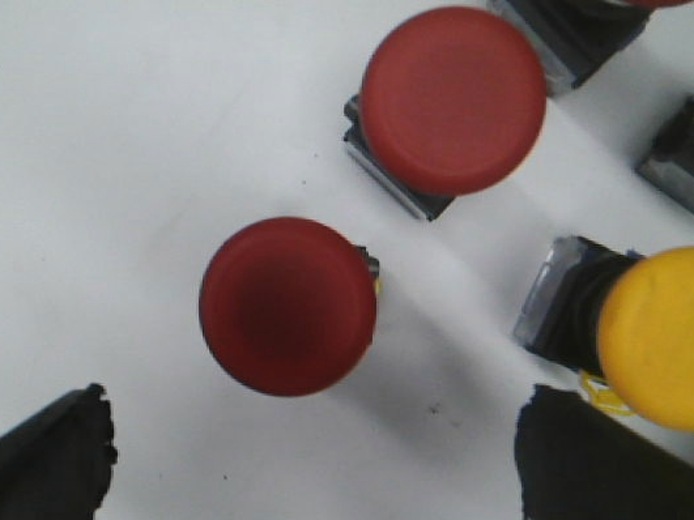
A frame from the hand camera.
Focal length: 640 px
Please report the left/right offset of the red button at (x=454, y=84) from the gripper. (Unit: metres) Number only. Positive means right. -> 0.029
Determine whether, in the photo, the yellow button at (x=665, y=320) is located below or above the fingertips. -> above
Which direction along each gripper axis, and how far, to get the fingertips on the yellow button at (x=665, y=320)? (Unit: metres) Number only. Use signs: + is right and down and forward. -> (0.073, -0.018, 0.026)
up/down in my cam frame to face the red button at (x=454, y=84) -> up
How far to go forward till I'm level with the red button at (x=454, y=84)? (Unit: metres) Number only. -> 0.042
